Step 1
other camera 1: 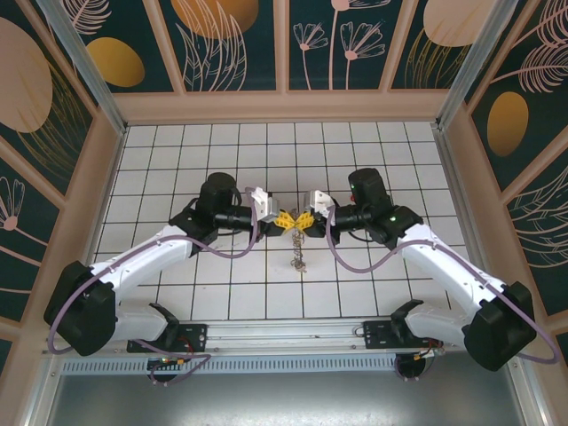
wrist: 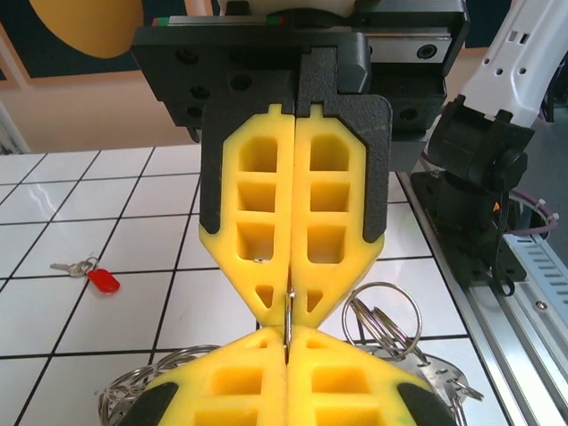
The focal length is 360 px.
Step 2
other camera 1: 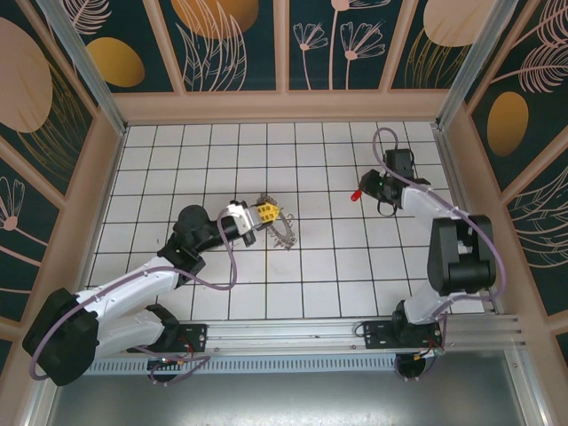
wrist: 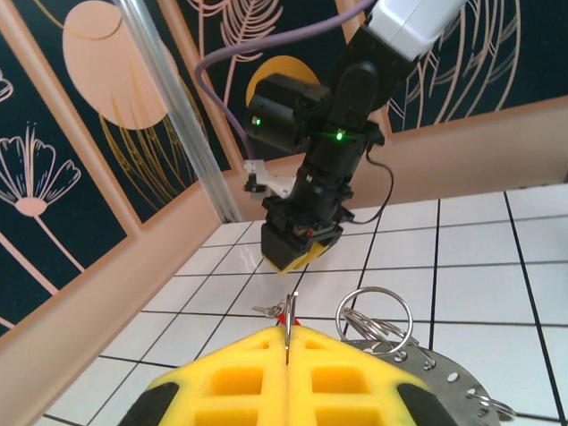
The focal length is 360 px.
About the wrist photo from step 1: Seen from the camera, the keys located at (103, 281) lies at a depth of 0.39 metres.
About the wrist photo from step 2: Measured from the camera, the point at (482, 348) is 0.35 metres away.
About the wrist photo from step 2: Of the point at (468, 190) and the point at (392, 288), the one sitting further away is the point at (468, 190).
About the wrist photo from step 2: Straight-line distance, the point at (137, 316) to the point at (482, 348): 0.54 metres.
